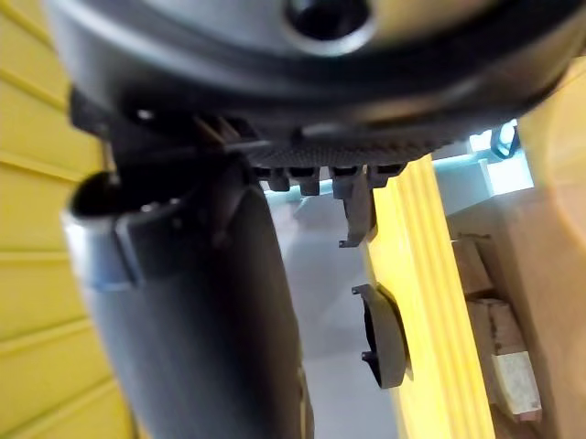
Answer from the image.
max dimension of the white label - 98 mm
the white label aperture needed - 56 mm
